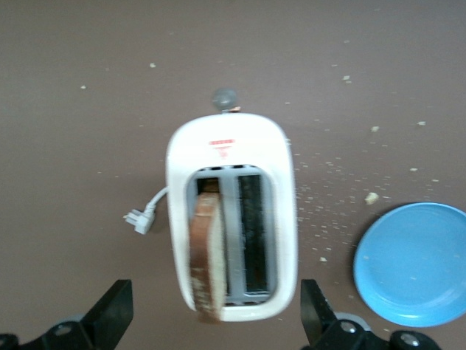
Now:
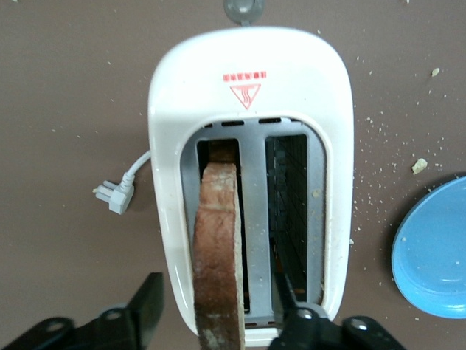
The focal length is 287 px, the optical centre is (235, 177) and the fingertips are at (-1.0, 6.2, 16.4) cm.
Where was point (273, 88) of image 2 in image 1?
[239, 148]
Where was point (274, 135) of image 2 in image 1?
[241, 175]
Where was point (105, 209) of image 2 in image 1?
[132, 230]
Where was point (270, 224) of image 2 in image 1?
[243, 232]
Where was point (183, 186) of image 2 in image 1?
[187, 206]
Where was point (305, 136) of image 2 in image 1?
[259, 175]
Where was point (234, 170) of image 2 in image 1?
[217, 196]
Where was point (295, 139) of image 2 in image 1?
[254, 177]
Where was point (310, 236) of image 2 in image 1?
[268, 240]
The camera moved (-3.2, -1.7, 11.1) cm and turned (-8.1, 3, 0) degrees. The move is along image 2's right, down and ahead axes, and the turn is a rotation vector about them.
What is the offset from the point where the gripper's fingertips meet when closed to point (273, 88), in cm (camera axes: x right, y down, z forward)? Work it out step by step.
In image 1: (239, 148)
Lens distortion: small
Corrected for the turn = (239, 148) rotated by (8.1, -3, 0) degrees = (224, 106)
Shift in x = 224 - 273 = -49 px
Pixels from centre = 224 - 235 = -11 px
Depth = (focal length * move right - pixels from centre * move ahead) / shift = (287 * (-3.2) - (-11) * 11.1) / (-49) = (-918.4 - (-122.1)) / (-49) = -796.3 / (-49) = 16.3 cm
Right of the camera = (x - centre x) * depth / focal length = (273 - 235) * 16.3 / 287 = 2.2 cm
Down from the camera = (y - centre y) * depth / focal length = (88 - 177) * 16.3 / 287 = -5.1 cm
Offset = (right, down, depth) - fingertips = (2.2, -5.1, 16.3) - (-1.0, 6.2, 16.4) = (3.2, -11.3, -0.1) cm
Between the fingers? no
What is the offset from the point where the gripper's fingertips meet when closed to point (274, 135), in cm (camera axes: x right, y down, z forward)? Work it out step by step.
In image 1: (241, 175)
Lens distortion: small
Corrected for the turn = (241, 175) rotated by (8.1, -3, 0) degrees = (226, 134)
Shift in x = 226 - 274 = -48 px
Pixels from centre = 226 - 235 = -9 px
Depth = (focal length * move right - pixels from centre * move ahead) / shift = (287 * (-3.2) - (-9) * 11.1) / (-48) = (-918.4 - (-99.9)) / (-48) = -818.5 / (-48) = 17.1 cm
Right of the camera = (x - centre x) * depth / focal length = (274 - 235) * 17.1 / 287 = 2.3 cm
Down from the camera = (y - centre y) * depth / focal length = (135 - 177) * 17.1 / 287 = -2.5 cm
Offset = (right, down, depth) - fingertips = (2.3, -2.5, 17.1) - (-1.0, 6.2, 16.4) = (3.3, -8.7, 0.7) cm
Between the fingers? no
